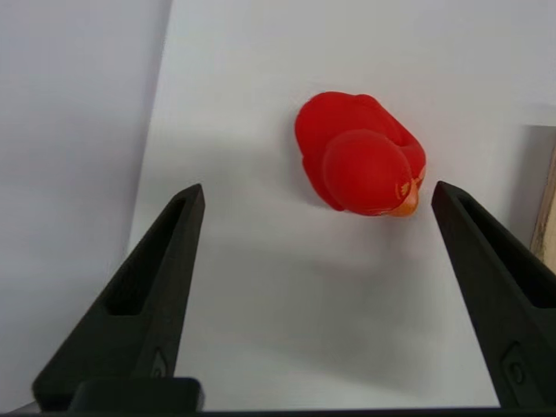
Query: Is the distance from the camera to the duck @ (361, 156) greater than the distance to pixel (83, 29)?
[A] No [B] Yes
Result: A
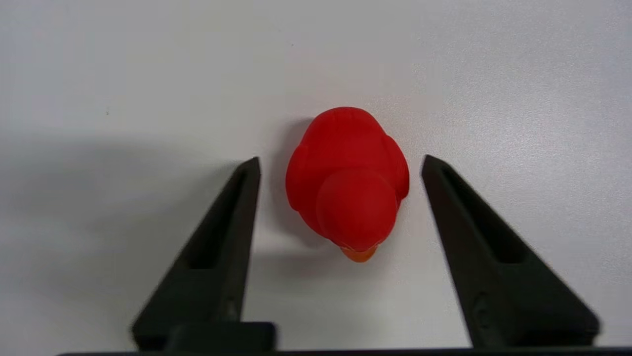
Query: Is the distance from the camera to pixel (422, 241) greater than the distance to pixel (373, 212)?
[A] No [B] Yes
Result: B
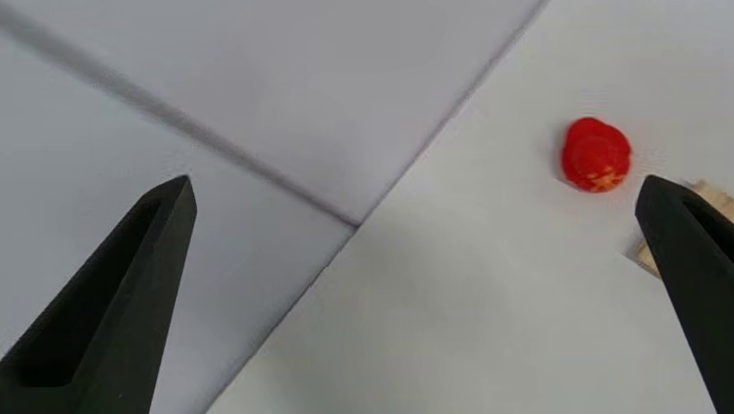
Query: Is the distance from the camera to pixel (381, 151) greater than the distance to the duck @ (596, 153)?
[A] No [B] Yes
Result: B
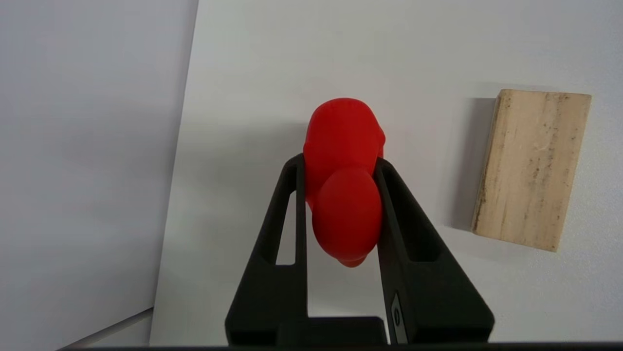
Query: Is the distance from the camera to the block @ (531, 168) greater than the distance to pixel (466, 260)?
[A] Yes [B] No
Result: B
